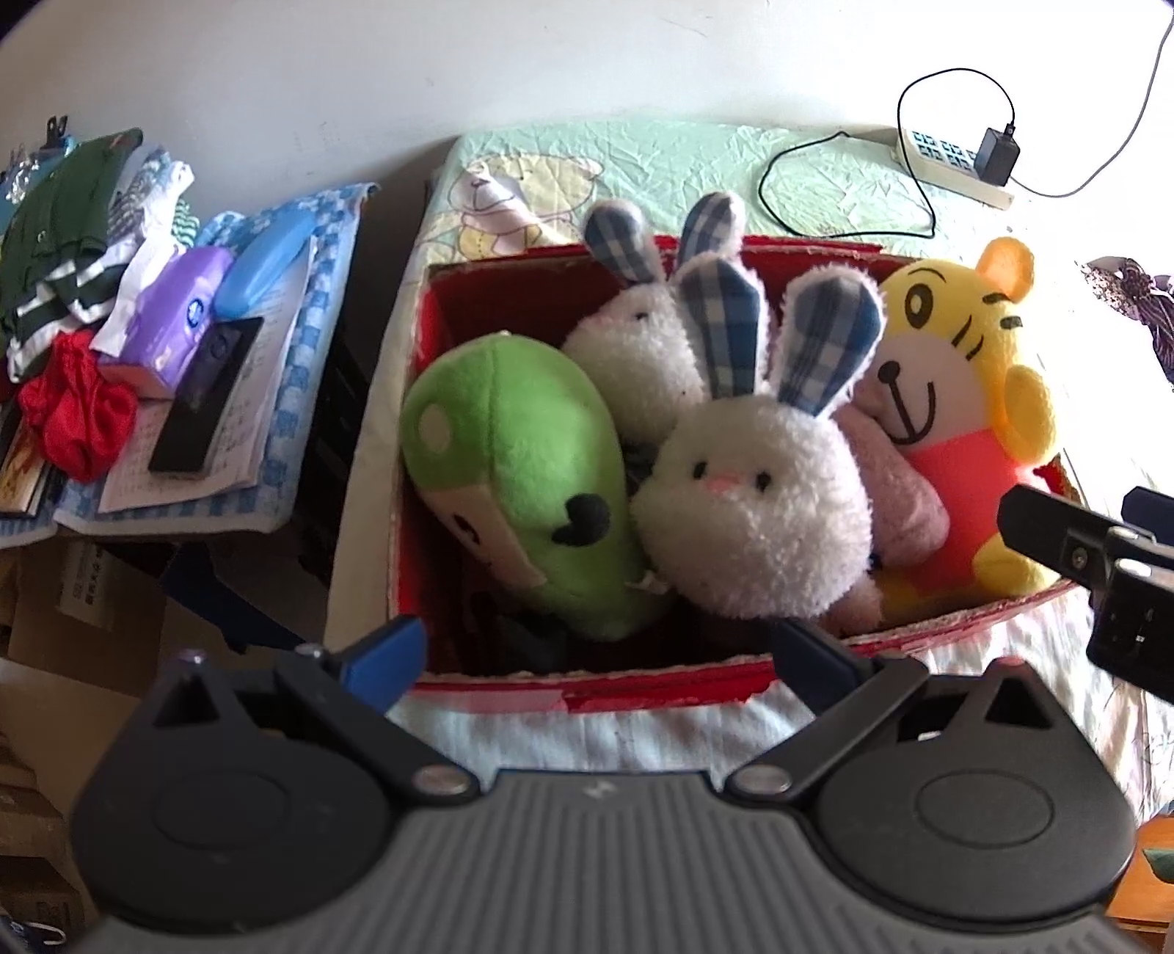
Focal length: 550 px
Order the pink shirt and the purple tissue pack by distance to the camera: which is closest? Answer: pink shirt
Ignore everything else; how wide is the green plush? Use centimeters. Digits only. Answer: 6.5
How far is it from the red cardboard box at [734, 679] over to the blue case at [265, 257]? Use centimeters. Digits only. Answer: 52.3
